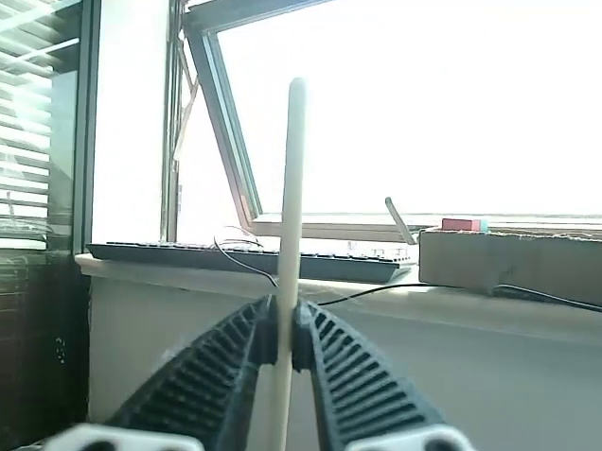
Q1. What depth would a depth sensor at the camera report for the spot at (233, 335), in mm?
A1. 107

Q2. Looking at this photo, what's the depth of the spot at (493, 34), in mm?
A2. 684

Q3. Which lies at the greater depth: the spot at (311, 337) or the spot at (578, 368)?
A3. spot at (578, 368)

